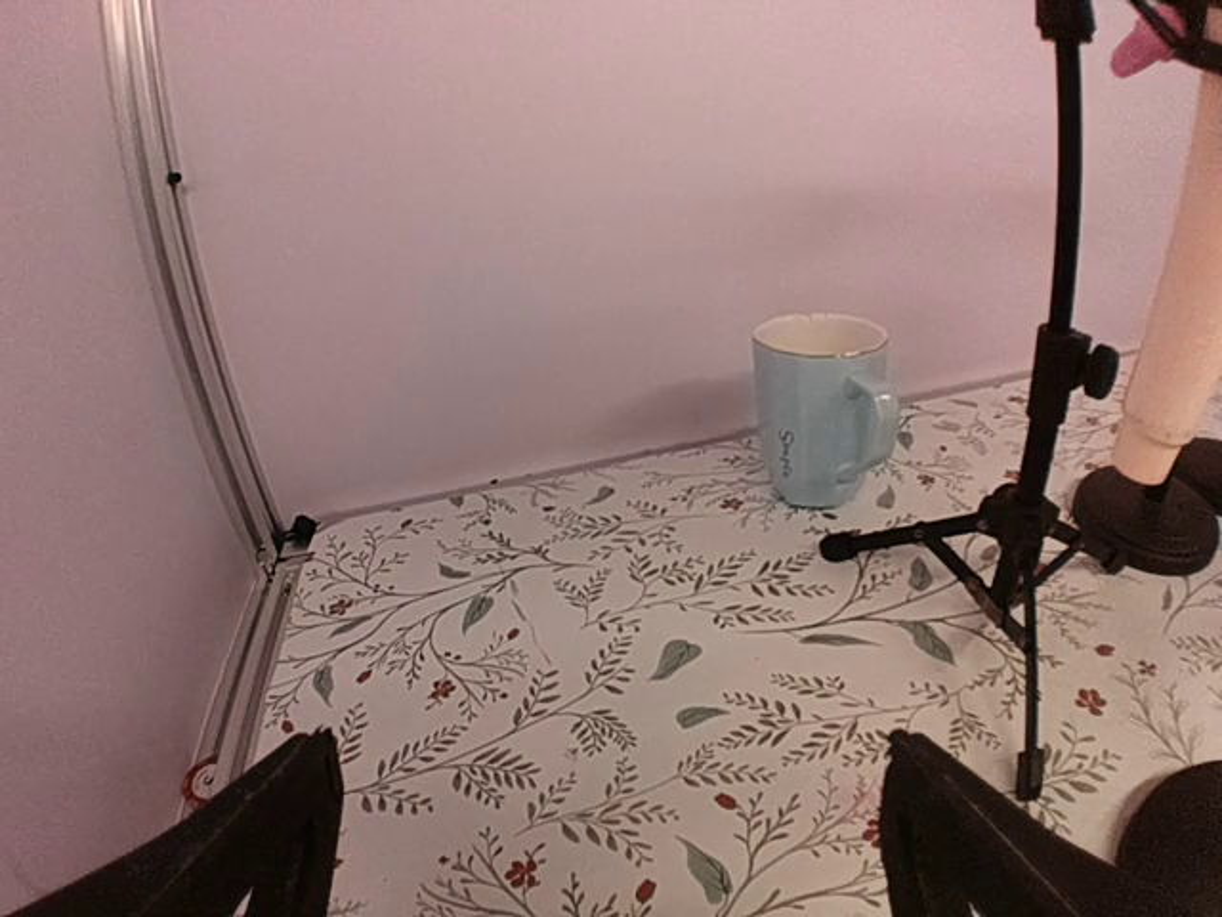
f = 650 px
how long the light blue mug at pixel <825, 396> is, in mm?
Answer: 127 mm
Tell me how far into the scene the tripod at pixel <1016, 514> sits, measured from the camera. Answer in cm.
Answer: 25.4 cm
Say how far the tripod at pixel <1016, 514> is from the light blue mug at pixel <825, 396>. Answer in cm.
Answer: 13.1 cm
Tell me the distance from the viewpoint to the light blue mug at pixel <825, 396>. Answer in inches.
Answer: 13.9 in
